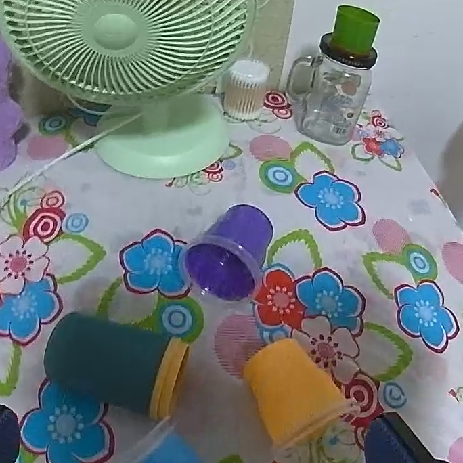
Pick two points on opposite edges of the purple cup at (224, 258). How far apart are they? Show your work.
Actual span ~ 9.0 cm
Edge pixels: (214, 296), (239, 204)
Span in the image = sqrt((239 - 214)**2 + (296 - 204)**2) = 95 px
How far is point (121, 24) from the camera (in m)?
0.264
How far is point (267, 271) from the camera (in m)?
0.411
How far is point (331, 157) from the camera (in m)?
0.504
